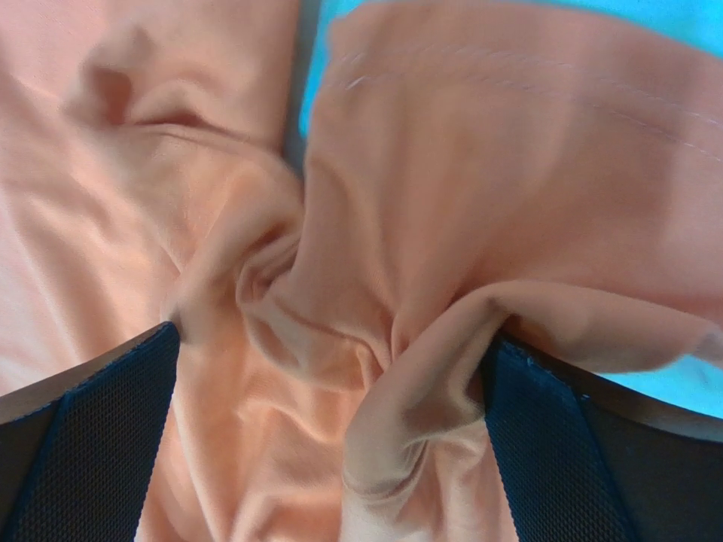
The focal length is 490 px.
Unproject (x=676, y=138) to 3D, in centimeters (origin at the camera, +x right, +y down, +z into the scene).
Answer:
(7.4, -3.1, 11.8)

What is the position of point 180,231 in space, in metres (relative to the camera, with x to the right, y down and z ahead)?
(-0.059, -0.013, 0.153)

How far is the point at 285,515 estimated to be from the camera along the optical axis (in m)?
0.18

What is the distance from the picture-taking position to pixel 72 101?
0.14 m

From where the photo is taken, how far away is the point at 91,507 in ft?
0.30

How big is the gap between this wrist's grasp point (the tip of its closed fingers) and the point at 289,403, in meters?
0.04

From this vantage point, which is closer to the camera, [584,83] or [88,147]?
[584,83]

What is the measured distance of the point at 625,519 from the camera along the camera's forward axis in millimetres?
75

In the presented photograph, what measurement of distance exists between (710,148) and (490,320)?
0.06 metres

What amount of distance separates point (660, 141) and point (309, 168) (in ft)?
0.28

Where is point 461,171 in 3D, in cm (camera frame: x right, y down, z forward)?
(2.6, -2.6, 12.8)

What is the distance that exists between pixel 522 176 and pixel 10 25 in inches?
6.46

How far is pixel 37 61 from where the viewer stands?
150mm

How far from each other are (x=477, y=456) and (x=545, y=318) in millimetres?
57

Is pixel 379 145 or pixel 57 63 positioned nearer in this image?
pixel 379 145

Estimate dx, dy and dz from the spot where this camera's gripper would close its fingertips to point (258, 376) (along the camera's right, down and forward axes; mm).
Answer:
(-25, 20, 19)

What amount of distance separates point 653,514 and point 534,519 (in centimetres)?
4.2

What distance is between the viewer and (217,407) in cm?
17.5

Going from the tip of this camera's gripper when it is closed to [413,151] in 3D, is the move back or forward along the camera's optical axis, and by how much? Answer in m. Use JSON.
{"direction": "back", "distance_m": 0.021}

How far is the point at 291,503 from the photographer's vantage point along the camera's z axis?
0.598 ft

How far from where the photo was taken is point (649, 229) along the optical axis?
0.414 feet

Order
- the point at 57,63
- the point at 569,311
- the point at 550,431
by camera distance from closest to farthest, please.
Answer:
1. the point at 550,431
2. the point at 569,311
3. the point at 57,63

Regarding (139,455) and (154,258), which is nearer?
(139,455)

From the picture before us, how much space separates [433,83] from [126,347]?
0.330 ft

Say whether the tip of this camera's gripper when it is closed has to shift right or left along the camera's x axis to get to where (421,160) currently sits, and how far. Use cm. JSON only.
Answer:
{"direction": "right", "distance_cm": 2.7}

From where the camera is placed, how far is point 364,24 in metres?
0.12

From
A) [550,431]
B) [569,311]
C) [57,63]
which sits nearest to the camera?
[550,431]
